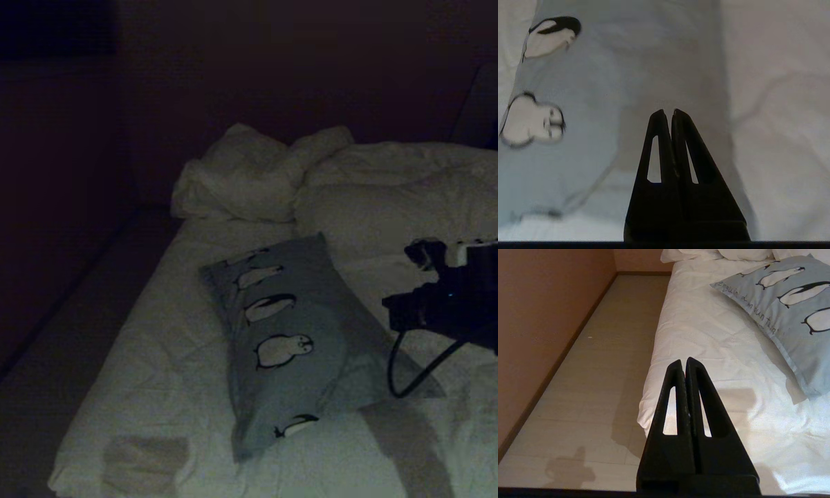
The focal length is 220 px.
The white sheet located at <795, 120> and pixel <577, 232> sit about 39.7 cm from each other.
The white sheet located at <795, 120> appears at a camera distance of 38.5 cm.
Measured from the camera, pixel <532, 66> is 28.1 cm away.
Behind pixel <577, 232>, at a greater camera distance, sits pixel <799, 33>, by 11.5 cm.
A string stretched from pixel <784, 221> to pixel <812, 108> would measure 19.7 cm.
